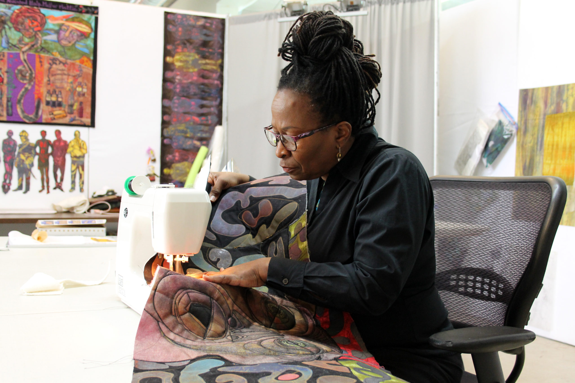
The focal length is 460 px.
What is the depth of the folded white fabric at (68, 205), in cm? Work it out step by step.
Opposite edges: (54, 209), (88, 201)
True span: about 25.9 cm
Span in the image = sqrt((88 - 54)^2 + (209 - 201)^2) = 35 px
Depth = focal length * true span / span in the image = 460 * 25.9 / 35 = 340.4 cm
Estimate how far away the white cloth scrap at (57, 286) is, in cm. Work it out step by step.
Opposite edges: (20, 287), (108, 274)
True span: about 25.5 cm
Span in the image = sqrt((108 - 20)^2 + (287 - 274)^2) = 89 px
Depth = focal length * true span / span in the image = 460 * 25.5 / 89 = 131.8 cm
